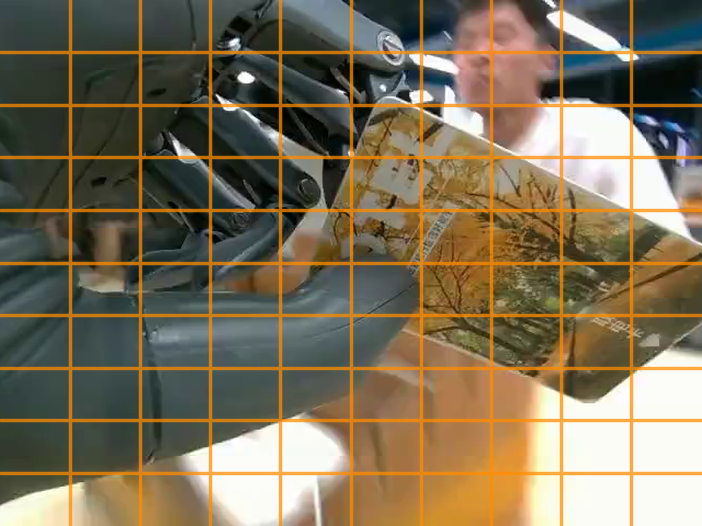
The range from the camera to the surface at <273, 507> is 0.15 m.
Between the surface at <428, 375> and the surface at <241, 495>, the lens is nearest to the surface at <241, 495>.
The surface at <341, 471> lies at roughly 0.17 m from the camera.
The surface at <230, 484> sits 0.16 m from the camera.
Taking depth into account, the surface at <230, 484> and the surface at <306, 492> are 0.03 m apart.
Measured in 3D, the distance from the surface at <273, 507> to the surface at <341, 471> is 0.03 m.
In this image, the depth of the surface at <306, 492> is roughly 0.16 m.
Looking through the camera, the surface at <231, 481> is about 0.16 m away.
